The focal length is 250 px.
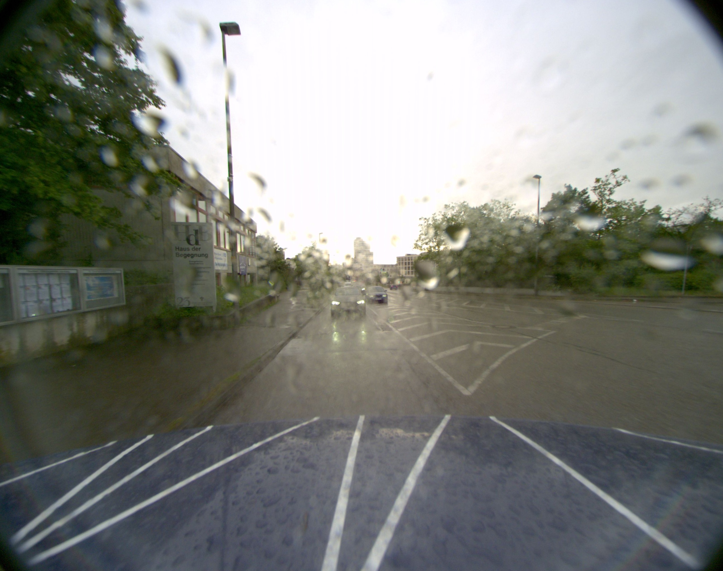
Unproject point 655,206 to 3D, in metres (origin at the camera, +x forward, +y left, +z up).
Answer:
(20.49, -23.59, 6.57)

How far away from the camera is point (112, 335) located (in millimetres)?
7082

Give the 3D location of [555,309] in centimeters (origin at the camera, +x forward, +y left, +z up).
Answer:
(1328, -1007, -108)

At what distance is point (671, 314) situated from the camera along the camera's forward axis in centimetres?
999

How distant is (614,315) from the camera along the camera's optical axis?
10515 millimetres

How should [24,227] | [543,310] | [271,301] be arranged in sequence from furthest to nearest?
1. [271,301]
2. [543,310]
3. [24,227]

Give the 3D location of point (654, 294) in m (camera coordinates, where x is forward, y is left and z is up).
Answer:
(16.47, -18.93, -0.40)

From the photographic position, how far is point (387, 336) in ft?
26.6

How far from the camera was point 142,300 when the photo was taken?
835 centimetres

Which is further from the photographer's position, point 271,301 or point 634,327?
point 271,301

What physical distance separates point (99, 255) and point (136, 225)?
5.68ft

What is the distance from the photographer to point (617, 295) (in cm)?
1749

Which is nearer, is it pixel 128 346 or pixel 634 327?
pixel 128 346

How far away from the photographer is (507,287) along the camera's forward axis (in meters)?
28.5

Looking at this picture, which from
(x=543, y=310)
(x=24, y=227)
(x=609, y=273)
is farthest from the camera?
(x=609, y=273)

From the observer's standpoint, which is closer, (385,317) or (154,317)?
(154,317)

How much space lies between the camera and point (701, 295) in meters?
15.4

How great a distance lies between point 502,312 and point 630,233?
21321 mm

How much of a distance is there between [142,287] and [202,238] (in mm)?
2827

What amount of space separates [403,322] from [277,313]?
7343 mm

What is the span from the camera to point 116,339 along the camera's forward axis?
7.25 metres

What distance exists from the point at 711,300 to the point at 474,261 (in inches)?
783

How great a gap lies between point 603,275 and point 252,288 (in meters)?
29.2
